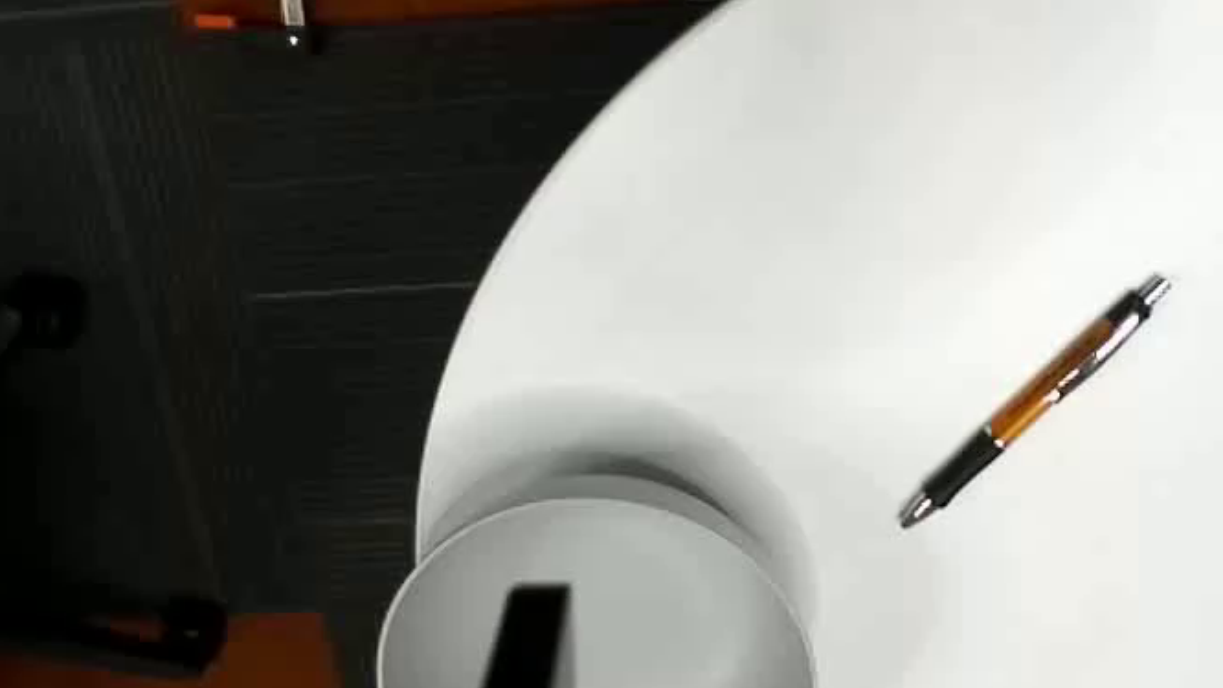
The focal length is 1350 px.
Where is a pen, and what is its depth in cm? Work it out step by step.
Position in the image: (1104, 336)
Opposite edges: (900, 522), (1168, 279)
Size in pixels = sqrt((1168 - 900)**2 + (522 - 279)**2) = 362 px
Actual size ~ 14.0 cm
Distance = focal length * actual size / size in pixels = 1350 * 14.0 / 362 = 52.2 cm
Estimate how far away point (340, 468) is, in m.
1.360
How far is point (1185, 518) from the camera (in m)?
0.549
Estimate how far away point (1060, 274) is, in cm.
50.6
